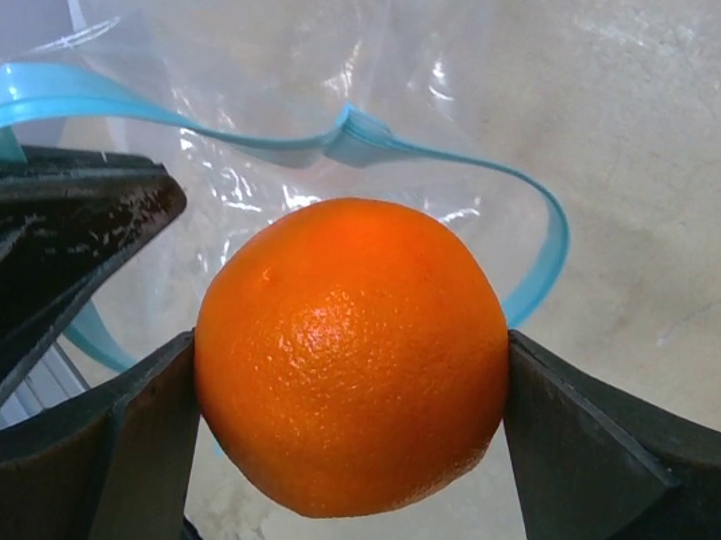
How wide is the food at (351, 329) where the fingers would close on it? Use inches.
2.7
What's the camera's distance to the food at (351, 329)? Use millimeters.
114
